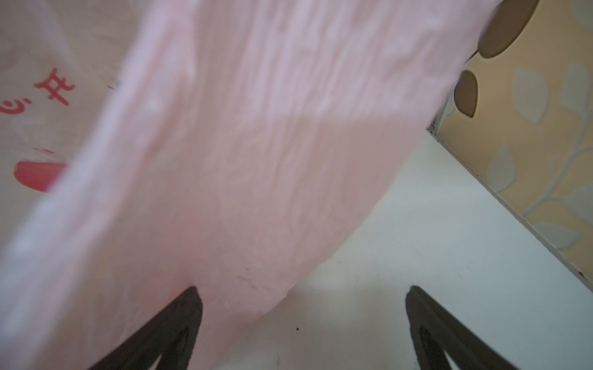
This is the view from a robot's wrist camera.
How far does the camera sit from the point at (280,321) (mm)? 174 mm
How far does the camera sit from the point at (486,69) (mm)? 346 mm
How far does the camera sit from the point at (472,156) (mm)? 384 mm
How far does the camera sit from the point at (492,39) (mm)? 332 mm
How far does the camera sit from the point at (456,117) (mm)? 419 mm
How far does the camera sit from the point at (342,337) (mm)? 164 mm
